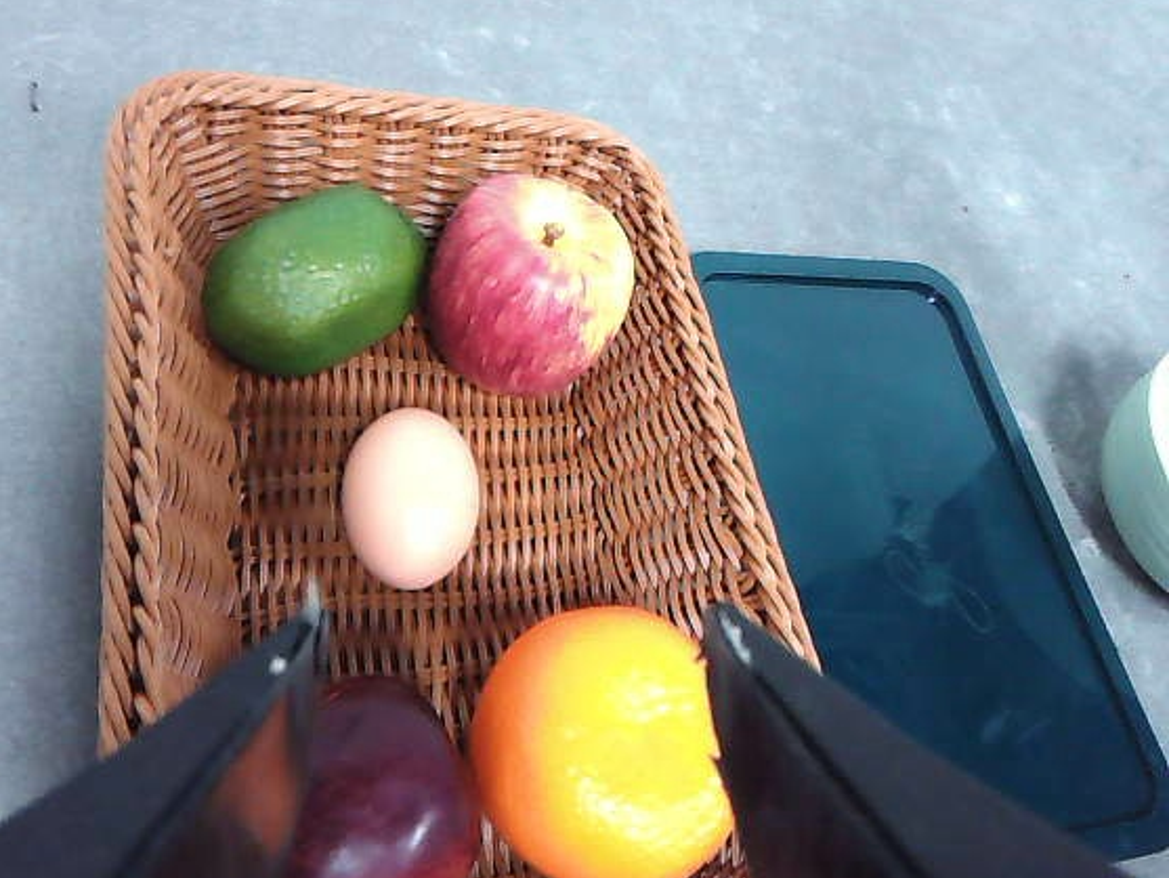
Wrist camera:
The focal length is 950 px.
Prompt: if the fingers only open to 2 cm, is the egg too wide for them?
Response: yes

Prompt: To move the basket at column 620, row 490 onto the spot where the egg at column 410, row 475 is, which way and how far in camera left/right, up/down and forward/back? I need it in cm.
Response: 7.0 cm left, 0.9 cm up and 5.4 cm back

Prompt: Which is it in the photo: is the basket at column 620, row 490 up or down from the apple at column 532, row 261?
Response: down

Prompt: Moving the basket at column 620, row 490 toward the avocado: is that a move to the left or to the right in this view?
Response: left

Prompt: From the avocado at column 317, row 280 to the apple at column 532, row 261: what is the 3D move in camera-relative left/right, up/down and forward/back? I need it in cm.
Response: 6.8 cm right, 0.8 cm up and 1.0 cm forward

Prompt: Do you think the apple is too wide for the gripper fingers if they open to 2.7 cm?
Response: yes

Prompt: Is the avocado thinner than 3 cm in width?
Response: no

